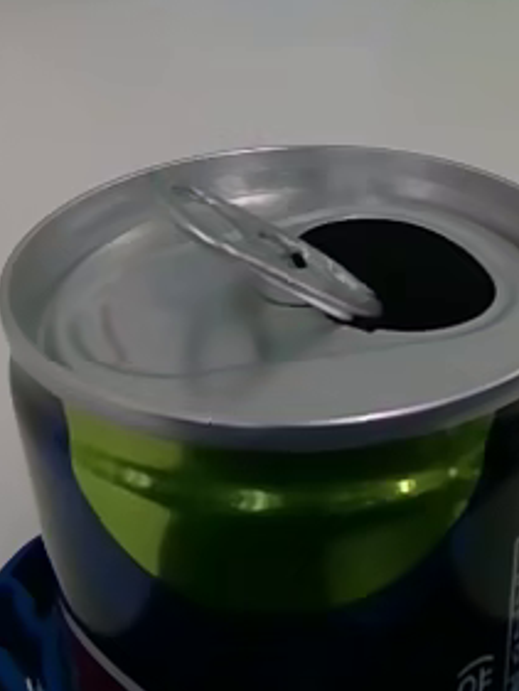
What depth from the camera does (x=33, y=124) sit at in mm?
317

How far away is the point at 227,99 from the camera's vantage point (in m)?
0.326

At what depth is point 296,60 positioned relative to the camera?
34.8 centimetres

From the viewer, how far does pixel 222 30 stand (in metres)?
0.367

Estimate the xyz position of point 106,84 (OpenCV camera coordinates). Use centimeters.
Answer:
(-5.4, -9.2, 33.6)

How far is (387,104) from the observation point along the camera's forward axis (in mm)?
321

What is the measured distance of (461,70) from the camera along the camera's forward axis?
1.109 feet

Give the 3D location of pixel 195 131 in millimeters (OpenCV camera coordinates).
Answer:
(-21, -70, 311)

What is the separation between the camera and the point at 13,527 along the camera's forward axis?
0.200m

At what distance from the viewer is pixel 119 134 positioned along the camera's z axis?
12.25 inches

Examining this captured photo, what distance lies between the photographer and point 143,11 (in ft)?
1.252

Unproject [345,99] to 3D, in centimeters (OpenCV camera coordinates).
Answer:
(3.0, -8.5, 32.4)
